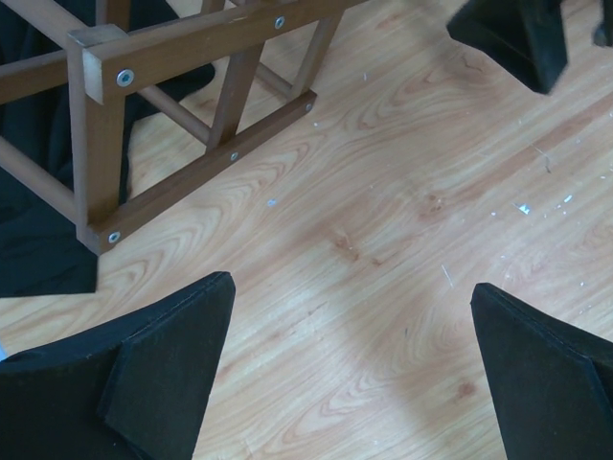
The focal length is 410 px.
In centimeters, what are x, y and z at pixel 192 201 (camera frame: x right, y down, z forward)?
(-10.5, -2.6, 40.0)

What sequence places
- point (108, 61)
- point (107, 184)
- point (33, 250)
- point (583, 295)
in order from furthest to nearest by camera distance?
point (33, 250) > point (583, 295) > point (107, 184) > point (108, 61)

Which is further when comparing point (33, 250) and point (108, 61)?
point (33, 250)

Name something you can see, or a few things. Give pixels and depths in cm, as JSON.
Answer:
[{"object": "black cloth", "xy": [27, 241], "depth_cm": 38.7}]

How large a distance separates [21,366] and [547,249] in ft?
1.278

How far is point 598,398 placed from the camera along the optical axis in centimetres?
6.5

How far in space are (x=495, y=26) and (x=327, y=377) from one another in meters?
0.306

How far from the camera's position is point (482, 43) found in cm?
22.5

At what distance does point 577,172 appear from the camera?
1.163 ft

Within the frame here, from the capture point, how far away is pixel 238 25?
20.3cm

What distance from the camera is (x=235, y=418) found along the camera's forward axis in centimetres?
38.6

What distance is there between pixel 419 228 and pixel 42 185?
0.280 meters

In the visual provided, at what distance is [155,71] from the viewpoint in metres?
0.178

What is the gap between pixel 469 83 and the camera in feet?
1.218

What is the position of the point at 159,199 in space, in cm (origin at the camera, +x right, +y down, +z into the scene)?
(-8.6, -1.8, 25.5)

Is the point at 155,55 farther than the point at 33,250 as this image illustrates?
No

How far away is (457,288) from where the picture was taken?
365 mm

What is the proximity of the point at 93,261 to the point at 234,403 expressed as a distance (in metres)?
0.184
